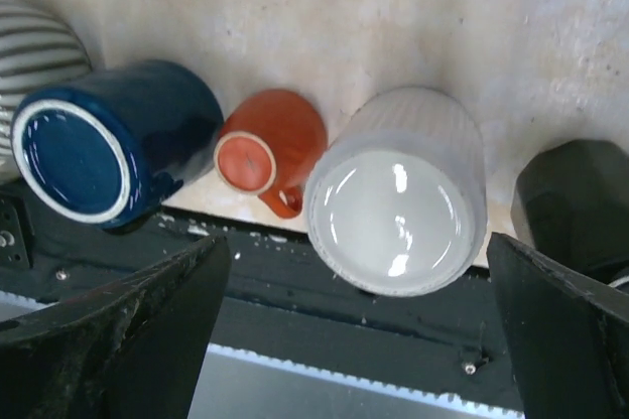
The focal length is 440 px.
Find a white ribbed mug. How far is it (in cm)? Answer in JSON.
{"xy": [397, 192], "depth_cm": 18.7}
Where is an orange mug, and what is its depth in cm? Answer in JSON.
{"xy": [269, 142], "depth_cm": 24.1}
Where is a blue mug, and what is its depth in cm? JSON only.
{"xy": [103, 142], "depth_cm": 22.2}
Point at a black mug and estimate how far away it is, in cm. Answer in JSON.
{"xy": [607, 208], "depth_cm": 18.7}
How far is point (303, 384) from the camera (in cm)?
37.1
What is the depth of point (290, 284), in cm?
33.9
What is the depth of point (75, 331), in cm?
7.1
